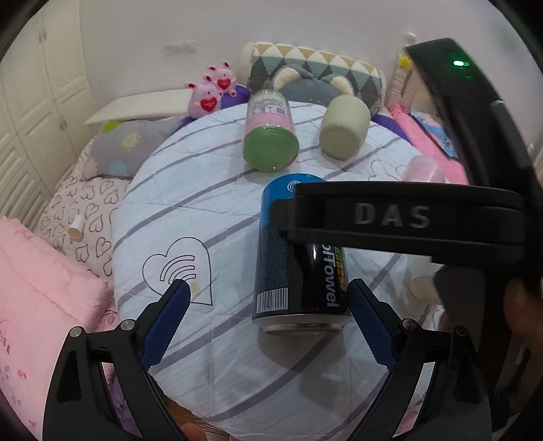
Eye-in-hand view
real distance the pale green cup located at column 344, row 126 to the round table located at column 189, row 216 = 8.4 in
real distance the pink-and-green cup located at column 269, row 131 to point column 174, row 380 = 9.3 in
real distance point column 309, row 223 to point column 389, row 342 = 2.3 in
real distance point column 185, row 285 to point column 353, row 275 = 5.5 in
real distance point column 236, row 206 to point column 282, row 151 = 3.1 in
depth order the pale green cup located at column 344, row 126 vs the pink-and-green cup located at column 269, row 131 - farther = The pale green cup
